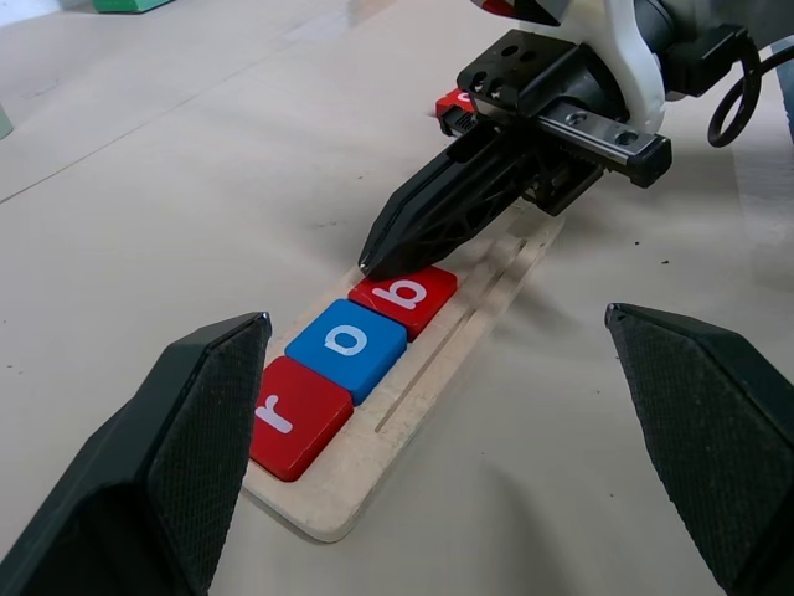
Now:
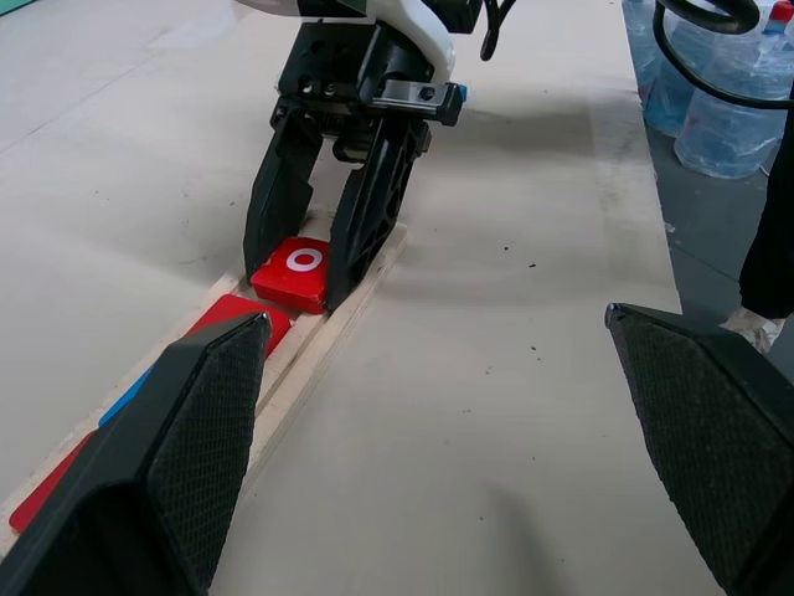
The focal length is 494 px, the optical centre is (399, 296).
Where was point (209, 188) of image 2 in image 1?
[338, 163]
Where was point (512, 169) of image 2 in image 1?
hidden
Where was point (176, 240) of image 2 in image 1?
[308, 206]
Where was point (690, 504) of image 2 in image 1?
on the gripper
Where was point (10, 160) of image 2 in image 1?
[161, 126]
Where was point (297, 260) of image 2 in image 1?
moved
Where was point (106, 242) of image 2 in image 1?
[243, 202]
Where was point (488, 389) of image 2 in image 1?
hidden
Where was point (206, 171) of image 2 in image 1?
[336, 149]
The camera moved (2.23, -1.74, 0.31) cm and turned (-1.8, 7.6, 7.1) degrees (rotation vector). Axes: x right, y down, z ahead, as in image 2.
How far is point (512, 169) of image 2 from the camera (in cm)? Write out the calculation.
In image 1: hidden, so can't triangulate
Depth ≈ 25.9 cm
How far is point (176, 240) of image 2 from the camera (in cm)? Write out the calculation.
In image 1: (308, 206)
Lens distortion: small
Without the rotation = (308, 206) rotated by (1.8, -7.6, -7.1) degrees = (225, 203)
Disparity in x = 225 - 176 = 49 px
Pixels from centre = 225 - 399 = -174 px
Depth = (focal length * move right - pixels from centre * move ahead) / disparity = (494 * 2.23 - (-174) * 0.31) / 49 = (1101.62 - (-53.94)) / 49 = 1155.56 / 49 = 23.6 cm
